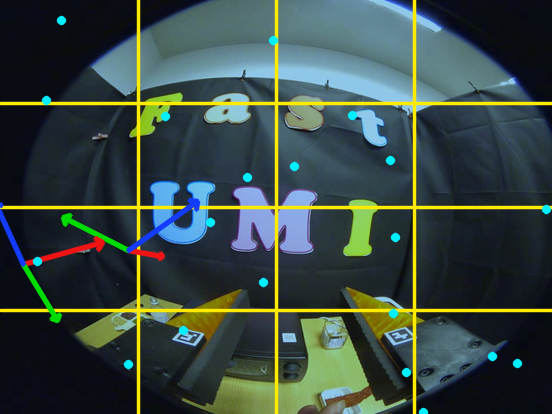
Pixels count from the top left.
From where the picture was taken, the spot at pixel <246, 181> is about 806 millimetres away.
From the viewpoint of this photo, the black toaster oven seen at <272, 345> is 296 millimetres away.
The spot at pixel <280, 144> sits 822 millimetres from the camera.
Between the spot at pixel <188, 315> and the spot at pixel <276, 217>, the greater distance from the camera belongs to the spot at pixel <276, 217>.
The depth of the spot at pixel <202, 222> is 784 millimetres.
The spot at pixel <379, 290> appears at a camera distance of 787 millimetres.
